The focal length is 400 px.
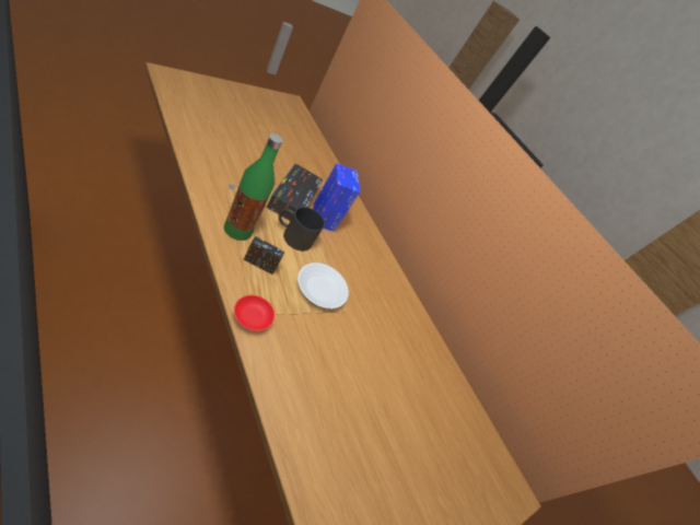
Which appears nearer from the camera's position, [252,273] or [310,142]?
[252,273]

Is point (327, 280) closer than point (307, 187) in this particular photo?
Yes

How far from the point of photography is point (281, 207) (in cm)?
114.8

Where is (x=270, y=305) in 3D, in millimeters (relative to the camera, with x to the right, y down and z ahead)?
(-186, 101, 932)

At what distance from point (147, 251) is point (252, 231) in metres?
0.944

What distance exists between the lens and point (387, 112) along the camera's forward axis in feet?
4.605

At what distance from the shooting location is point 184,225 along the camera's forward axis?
1914mm

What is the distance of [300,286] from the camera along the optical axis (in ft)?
3.307

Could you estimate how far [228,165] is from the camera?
1.202m

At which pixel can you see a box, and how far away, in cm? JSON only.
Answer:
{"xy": [337, 196], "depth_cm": 113.2}

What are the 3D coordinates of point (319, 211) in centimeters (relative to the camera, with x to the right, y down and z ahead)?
(-8.9, -15.1, 118.3)

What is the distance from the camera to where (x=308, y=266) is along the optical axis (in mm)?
1068

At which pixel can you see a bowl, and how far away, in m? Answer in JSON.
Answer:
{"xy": [254, 312], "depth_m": 0.918}

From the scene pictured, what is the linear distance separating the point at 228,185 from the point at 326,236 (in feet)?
1.052

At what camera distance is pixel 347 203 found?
1155mm

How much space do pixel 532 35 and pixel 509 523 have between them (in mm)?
2339

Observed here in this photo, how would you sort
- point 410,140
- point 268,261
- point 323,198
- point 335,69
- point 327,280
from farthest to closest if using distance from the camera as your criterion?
1. point 335,69
2. point 410,140
3. point 323,198
4. point 327,280
5. point 268,261

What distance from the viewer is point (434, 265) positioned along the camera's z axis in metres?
1.281

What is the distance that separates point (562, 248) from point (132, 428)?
139.8 cm

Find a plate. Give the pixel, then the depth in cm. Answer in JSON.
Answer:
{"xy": [323, 286], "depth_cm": 107.0}
